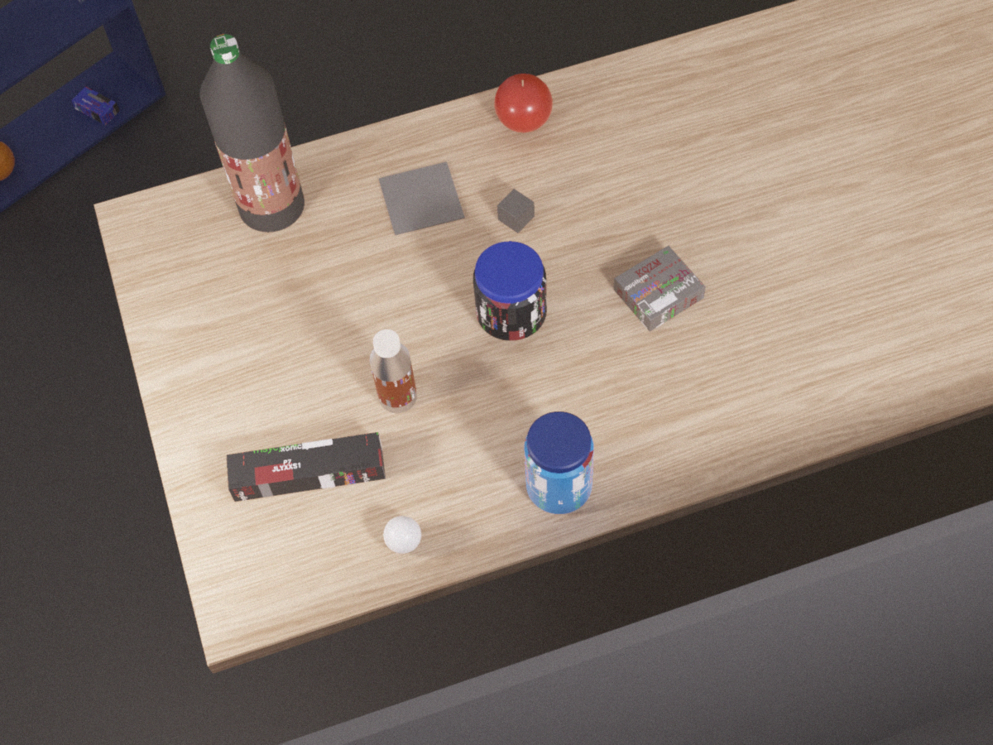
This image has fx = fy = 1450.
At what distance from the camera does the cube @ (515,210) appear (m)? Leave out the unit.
1.86
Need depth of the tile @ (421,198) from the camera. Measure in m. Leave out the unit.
1.91
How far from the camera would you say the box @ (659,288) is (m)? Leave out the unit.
1.80
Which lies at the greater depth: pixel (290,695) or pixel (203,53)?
pixel (203,53)
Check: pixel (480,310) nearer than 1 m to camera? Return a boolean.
False
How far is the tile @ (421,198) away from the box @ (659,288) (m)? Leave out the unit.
0.34
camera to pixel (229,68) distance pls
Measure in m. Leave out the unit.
1.66
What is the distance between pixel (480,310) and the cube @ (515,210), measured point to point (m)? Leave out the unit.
0.16
